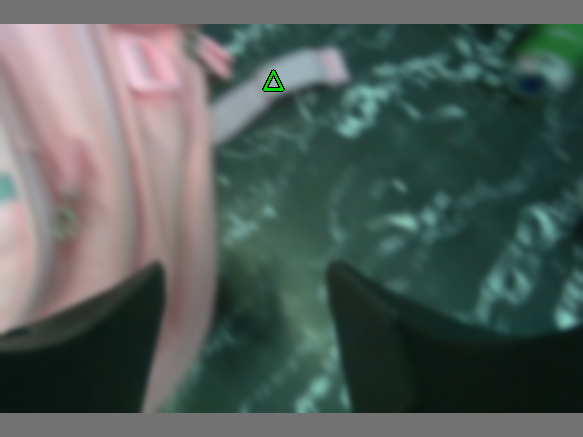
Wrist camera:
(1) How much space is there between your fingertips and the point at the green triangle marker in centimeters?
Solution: 15.2
